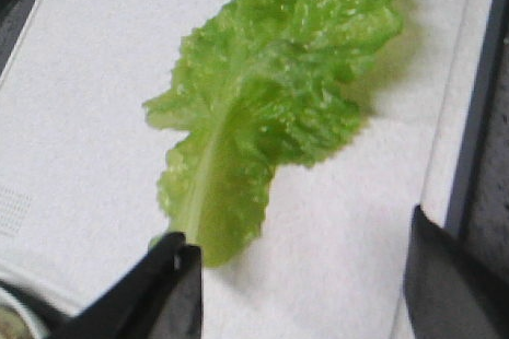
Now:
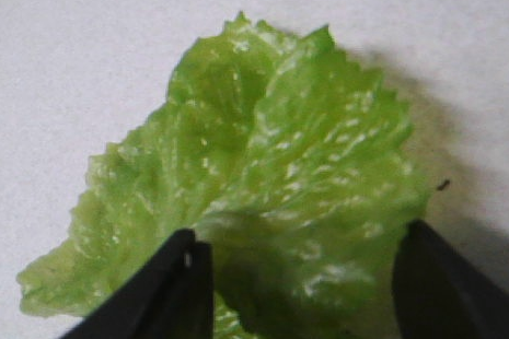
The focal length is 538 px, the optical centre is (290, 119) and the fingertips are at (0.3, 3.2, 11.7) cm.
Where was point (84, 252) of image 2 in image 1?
[181, 93]
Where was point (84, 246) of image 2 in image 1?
[181, 90]
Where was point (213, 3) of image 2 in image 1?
out of view
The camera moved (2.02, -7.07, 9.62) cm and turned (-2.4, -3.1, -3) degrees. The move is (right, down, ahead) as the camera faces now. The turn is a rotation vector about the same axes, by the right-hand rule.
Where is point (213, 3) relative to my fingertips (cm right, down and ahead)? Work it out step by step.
Same point in image 1: out of view, so can't triangulate
Estimated depth: about 19.8 cm
Right of the camera = (x - centre x) * depth / focal length = (213 - 290) * 19.8 / 538 = -2.8 cm
Down from the camera = (y - centre y) * depth / focal length = (3 - 119) * 19.8 / 538 = -4.3 cm
From the fingertips = (right, down, depth) - fingertips = (-2.8, -4.3, 19.8) - (0.3, 3.2, 11.7) = (-3.1, -7.5, 8.1) cm
Is that point where the fingertips would close? no
